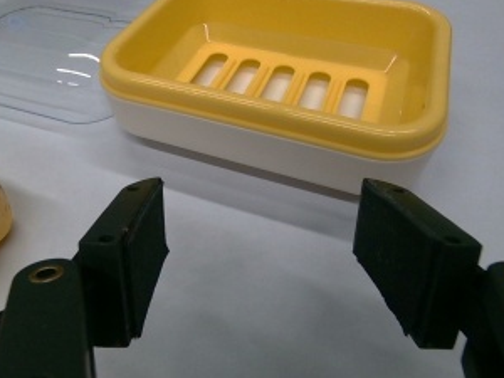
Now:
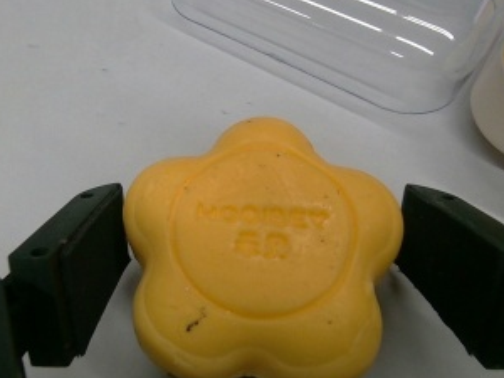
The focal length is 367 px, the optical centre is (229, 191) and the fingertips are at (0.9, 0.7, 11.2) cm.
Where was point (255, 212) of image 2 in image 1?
out of view
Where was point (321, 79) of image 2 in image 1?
[29, 112]
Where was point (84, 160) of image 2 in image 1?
out of view
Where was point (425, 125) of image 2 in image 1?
[101, 128]
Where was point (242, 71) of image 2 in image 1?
out of view
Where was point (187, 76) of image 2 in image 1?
out of view
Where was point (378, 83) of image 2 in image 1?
[71, 106]
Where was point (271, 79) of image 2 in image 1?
out of view
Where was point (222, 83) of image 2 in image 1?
out of view
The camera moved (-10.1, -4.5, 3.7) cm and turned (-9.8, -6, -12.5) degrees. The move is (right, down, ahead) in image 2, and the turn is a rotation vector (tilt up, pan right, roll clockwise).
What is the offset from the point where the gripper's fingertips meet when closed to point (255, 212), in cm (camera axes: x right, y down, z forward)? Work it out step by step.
In image 1: out of view, so can't triangulate
Depth: about 7.5 cm
Right of the camera = (x - centre x) * depth / focal length = (255 - 229) * 7.5 / 367 = 0.5 cm
Down from the camera = (y - centre y) * depth / focal length = (212 - 191) * 7.5 / 367 = 0.4 cm
Offset = (right, down, depth) - fingertips = (0.5, 0.4, 7.5) - (0.9, 0.7, 11.2) = (-0.4, -0.3, -3.7) cm
If I closed now, would that point be between the fingertips? maybe
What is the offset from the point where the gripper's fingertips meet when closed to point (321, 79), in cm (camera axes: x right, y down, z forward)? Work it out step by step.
In image 1: (29, 112)
Lens distortion: small
With the camera's turn undone = (29, 112) rotated by (9.8, 6, 12.5) degrees = (94, 10)
Disparity in x = 94 - 321 = -227 px
Pixels from centre = 94 - 229 = -135 px
Depth = (focal length * move right - pixels from centre * move ahead) / disparity = (367 * (-10.1) - (-135) * 3.7) / (-227) = (-3706.7 - (-499.5)) / (-227) = -3207.2 / (-227) = 14.1 cm
Right of the camera = (x - centre x) * depth / focal length = (321 - 229) * 14.1 / 367 = 3.5 cm
Down from the camera = (y - centre y) * depth / focal length = (79 - 191) * 14.1 / 367 = -4.3 cm
Offset = (right, down, depth) - fingertips = (3.5, -4.3, 14.1) - (0.9, 0.7, 11.2) = (2.6, -5.0, 2.9) cm
If I closed now, would that point be between the fingertips? no
